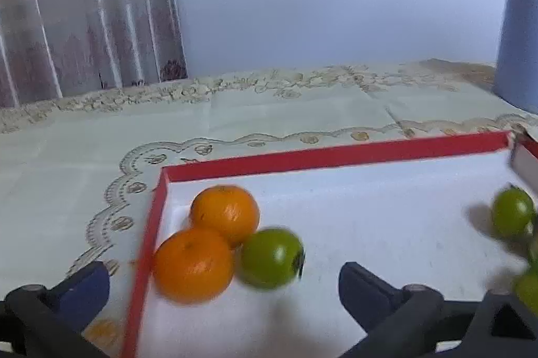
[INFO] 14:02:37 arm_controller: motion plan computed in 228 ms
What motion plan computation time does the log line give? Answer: 228 ms
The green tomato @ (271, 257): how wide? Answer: 3.6cm
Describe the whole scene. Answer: A shallow white tray with a red rim sits on a table covered by a pale, patterned cloth. Round orange and green fruits lie inside it, some on the left and others at the right edge. Dark gripper fingers reach in from the bottom of the view, and a pale wall and a curtain are behind the table.
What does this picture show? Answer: It shows a gripper's view of a red-rimmed white tray holding round orange and green fruits on a cloth-covered table.
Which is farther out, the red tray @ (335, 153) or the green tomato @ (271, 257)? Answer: The red tray
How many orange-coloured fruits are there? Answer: There are two orange-coloured fruits.
